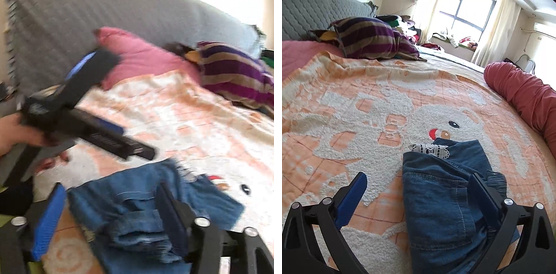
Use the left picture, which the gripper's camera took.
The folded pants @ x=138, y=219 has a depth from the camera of 18.4 cm.
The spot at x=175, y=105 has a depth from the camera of 65.6 cm.
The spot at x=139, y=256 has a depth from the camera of 18.0 cm.
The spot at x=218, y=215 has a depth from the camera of 24.1 cm.
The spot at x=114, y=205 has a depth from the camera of 20.9 cm.
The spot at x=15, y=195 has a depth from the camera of 26.0 cm.
